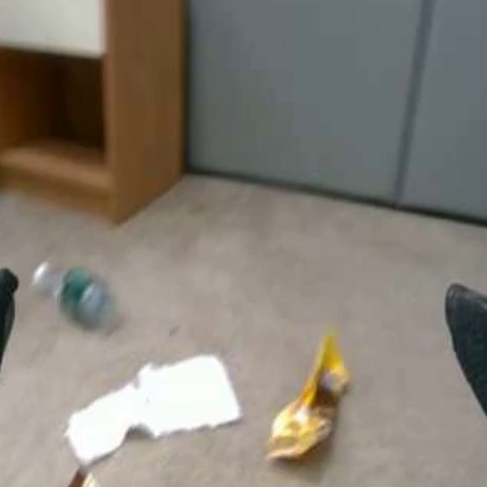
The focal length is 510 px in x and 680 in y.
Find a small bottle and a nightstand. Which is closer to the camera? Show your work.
Small bottle: at (81, 296), depth ≈ 78.2 cm
Nightstand: at (78, 16), depth ≈ 96.5 cm
Comparison: 78.2 < 96.5
Closer to the camera: small bottle
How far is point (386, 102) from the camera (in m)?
1.152
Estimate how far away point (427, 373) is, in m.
0.744
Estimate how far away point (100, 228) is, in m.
1.092
